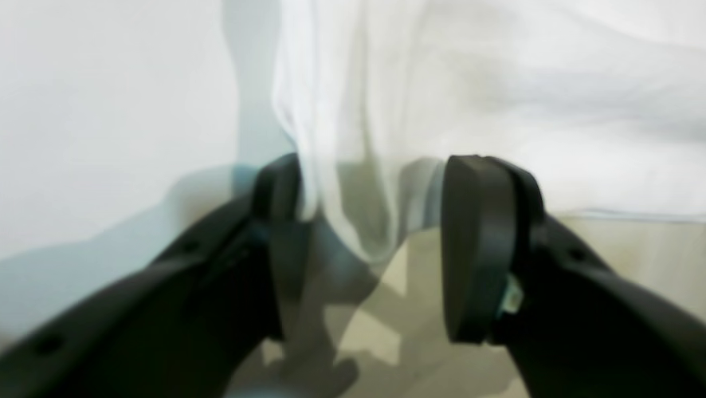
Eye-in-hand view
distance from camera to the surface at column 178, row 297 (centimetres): 7.4
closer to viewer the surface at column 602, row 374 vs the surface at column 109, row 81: surface at column 602, row 374
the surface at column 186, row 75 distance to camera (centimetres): 11.1
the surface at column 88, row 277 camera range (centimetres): 11.4
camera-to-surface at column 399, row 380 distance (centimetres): 15.0
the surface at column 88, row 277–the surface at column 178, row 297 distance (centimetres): 5.6
